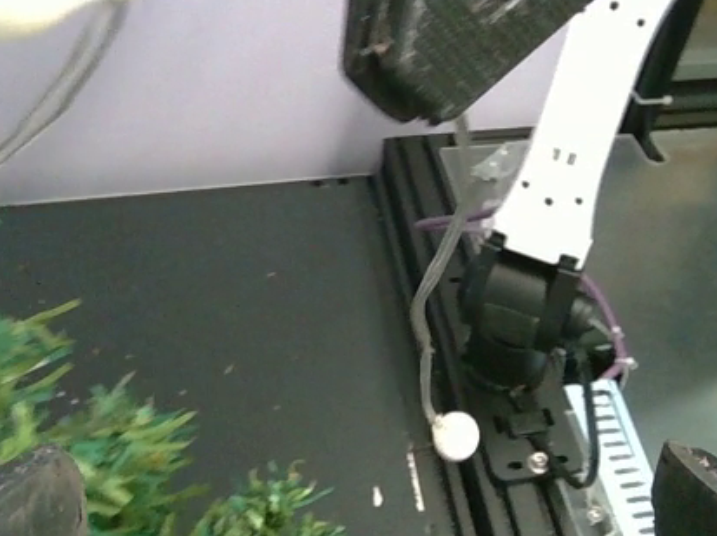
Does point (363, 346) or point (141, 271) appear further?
point (141, 271)

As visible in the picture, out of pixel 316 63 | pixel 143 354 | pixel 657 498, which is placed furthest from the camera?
pixel 316 63

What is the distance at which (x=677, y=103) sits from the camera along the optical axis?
810mm

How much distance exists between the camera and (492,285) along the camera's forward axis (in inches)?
17.71

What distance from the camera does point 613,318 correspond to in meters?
0.597

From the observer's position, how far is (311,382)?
555 mm

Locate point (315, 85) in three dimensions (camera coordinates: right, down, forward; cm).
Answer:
(-4.5, -18.9, 70.5)

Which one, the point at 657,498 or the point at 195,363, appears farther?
the point at 195,363

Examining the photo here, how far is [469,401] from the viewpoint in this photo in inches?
20.92

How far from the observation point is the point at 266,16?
641 mm

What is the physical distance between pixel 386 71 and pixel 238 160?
2.247 feet

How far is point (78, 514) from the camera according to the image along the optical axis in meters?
0.087

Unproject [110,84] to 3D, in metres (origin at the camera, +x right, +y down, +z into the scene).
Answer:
(-0.244, -0.181, 0.668)

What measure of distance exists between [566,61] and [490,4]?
355 millimetres

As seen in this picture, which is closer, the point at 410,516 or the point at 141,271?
the point at 410,516

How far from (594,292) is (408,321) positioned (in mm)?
172

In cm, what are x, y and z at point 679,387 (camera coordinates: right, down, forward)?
(26.3, 9.8, 55.5)

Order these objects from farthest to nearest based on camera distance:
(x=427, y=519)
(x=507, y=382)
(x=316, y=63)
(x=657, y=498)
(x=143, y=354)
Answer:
(x=316, y=63) > (x=143, y=354) > (x=507, y=382) > (x=427, y=519) > (x=657, y=498)

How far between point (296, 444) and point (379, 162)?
381mm

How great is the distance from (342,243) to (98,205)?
0.827 feet

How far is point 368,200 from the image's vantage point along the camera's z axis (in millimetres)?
702

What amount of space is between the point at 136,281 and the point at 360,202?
23.2cm

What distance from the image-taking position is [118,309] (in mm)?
600
